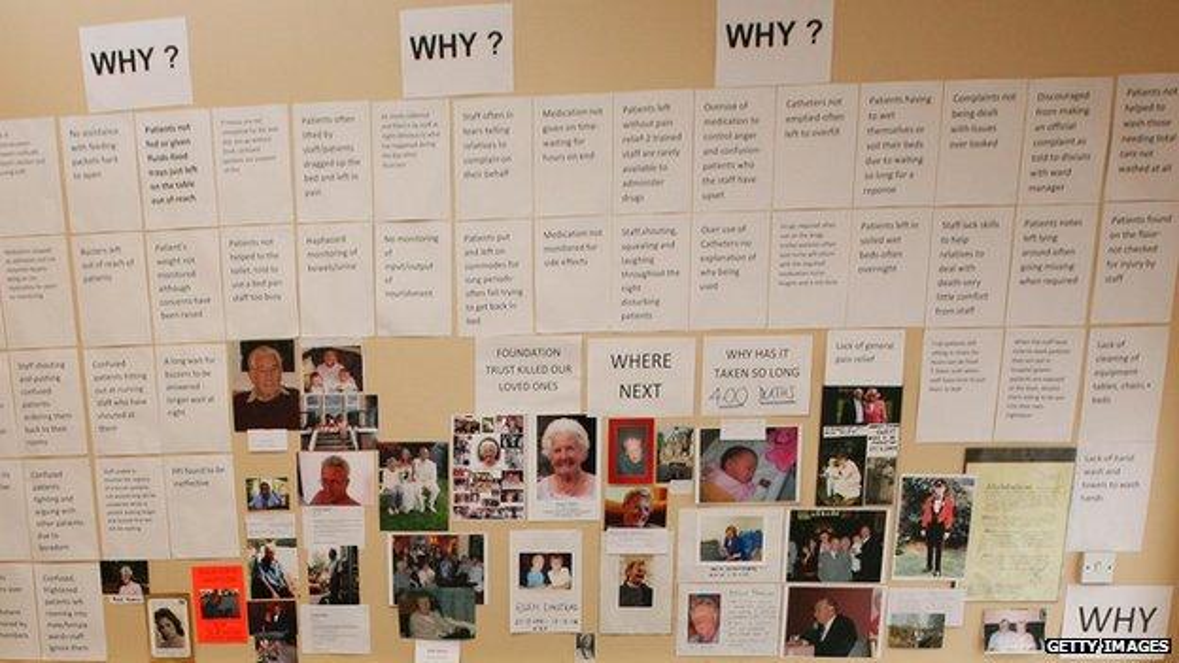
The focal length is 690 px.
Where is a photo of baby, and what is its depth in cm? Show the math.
Location: (749, 467)
Edge pixels: (701, 473), (796, 461)
Size in the image = √((796 - 701)² + (473 - 461)²) = 96 px
Real size ≈ 24.9 cm
Depth = focal length × real size / size in the image = 690 × 24.9 / 96 = 179.0 cm
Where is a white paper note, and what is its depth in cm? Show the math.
Location: (410, 161)
Edge pixels: (410, 102), (410, 218)
Size in the image = 218 - 102 = 116 px
Real size ≈ 28.5 cm
Depth = focal length × real size / size in the image = 690 × 28.5 / 116 = 169.5 cm
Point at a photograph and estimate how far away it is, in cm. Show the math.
Location: (488, 467)
Edge pixels: (486, 518), (490, 416)
Size in the image = √((490 - 486)² + (518 - 416)²) = 102 px
Real size ≈ 27.0 cm
Depth = focal length × real size / size in the image = 690 × 27.0 / 102 = 182.6 cm
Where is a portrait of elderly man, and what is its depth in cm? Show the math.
Location: (265, 393)
Edge pixels: (263, 344), (267, 427)
Size in the image = √((267 - 263)² + (427 - 344)²) = 83 px
Real size ≈ 21.9 cm
Depth = focal length × real size / size in the image = 690 × 21.9 / 83 = 182.1 cm
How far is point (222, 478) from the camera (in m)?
1.845
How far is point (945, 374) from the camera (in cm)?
174.7
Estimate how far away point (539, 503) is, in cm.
183.2
